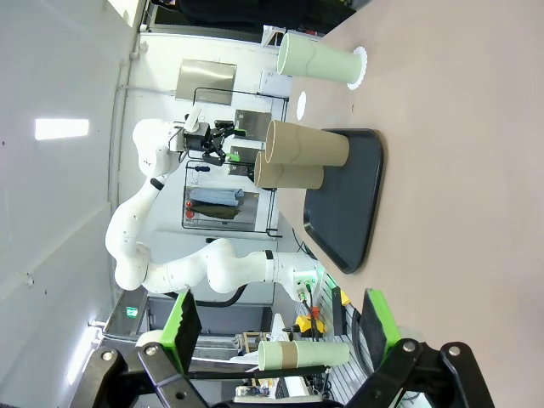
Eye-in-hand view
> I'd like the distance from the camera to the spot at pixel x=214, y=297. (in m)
4.62 m
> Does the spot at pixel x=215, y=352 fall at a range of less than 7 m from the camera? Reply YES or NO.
YES
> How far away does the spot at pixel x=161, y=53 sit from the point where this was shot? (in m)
3.77 m
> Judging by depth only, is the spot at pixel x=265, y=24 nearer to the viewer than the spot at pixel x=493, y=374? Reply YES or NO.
NO
